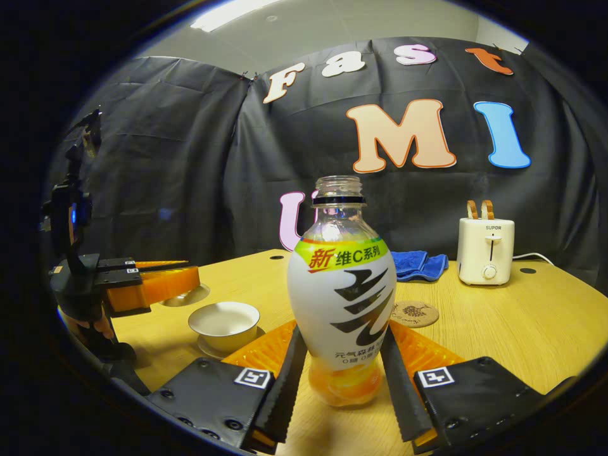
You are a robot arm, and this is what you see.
From the look of it, the round coaster at [415, 313] is 27.1 cm from the camera.
The depth of the white toaster at [487, 250] is 29.9 cm.
Straight-line distance, the round coaster at [415, 313] to the white toaster at [487, 250]: 23.6 cm.
The distance from the camera to point [253, 121] is 107.4 cm.
From the camera's viewpoint, the farther of point [358, 358] and point [399, 104] is point [399, 104].
